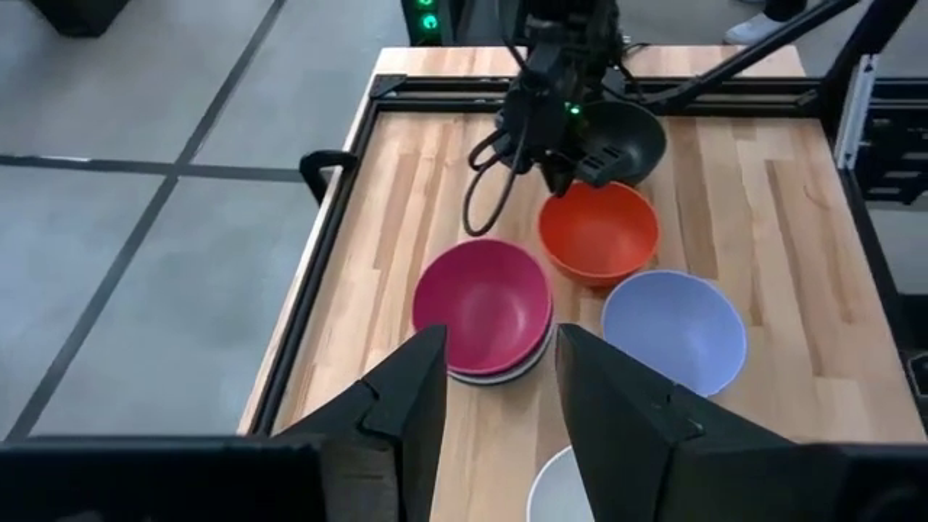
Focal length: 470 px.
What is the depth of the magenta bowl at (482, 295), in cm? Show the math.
Real size ≈ 14.4 cm
Edge pixels: (442, 255), (526, 355)
Apparent size = √((526 − 442)² + (355 − 255)²) = 131 px
Depth = focal length × real size ÷ apparent size = 470 × 14.4 ÷ 131 = 51.7 cm
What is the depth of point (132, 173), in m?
2.20
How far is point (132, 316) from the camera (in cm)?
176.5
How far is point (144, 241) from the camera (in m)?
1.96
